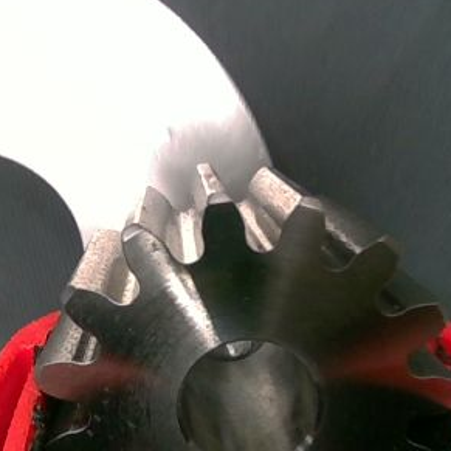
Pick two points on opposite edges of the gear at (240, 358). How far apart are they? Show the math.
Physical size ≈ 4.7 cm
Edges: (39, 358), (434, 358)
Apparent size = 434 − 39 = 395 px
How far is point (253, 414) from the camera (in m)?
0.07
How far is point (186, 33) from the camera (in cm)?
12.5
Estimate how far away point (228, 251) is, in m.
0.07
